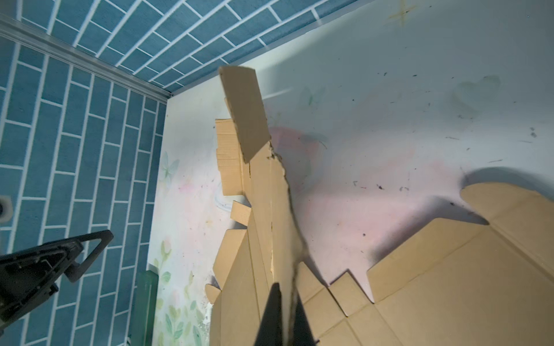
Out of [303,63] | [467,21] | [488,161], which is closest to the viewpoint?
[488,161]

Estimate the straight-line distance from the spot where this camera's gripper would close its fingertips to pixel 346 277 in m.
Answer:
0.19

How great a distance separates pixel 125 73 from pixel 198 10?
380mm

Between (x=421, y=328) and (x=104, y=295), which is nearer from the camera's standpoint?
(x=421, y=328)

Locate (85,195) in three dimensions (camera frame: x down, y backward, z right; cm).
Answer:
(3.5, -52.7, -53.2)

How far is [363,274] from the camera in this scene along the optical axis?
24.4 cm

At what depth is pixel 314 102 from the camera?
1.031 feet

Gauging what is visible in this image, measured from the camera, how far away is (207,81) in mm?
508

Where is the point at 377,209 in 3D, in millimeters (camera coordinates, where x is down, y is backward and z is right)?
(33, -244, 119)

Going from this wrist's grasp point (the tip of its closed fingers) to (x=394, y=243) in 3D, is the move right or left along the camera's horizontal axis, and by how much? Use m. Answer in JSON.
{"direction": "right", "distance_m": 0.133}

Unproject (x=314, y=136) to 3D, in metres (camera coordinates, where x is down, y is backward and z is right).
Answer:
(-0.066, -0.307, 0.052)

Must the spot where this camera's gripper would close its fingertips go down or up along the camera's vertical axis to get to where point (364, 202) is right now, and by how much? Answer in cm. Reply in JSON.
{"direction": "up", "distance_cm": 2.5}

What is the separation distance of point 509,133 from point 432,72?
9.5cm

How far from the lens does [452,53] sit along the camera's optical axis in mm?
219

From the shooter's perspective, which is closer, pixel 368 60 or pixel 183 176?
pixel 368 60

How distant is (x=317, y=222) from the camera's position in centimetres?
28.8

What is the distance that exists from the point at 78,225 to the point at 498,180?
826mm

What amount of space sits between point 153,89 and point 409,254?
0.79 metres

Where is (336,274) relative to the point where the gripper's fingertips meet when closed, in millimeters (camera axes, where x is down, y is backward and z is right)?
(67, -169, 74)

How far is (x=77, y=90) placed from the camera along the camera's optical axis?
0.51 m

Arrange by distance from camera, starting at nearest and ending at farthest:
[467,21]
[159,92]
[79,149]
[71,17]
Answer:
[467,21] → [71,17] → [79,149] → [159,92]

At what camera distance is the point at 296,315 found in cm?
7.2

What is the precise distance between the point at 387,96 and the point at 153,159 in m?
0.71

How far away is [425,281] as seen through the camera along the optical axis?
208mm

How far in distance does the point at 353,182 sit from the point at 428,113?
0.363 ft

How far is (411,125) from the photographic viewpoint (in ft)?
0.77

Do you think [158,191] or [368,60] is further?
[158,191]
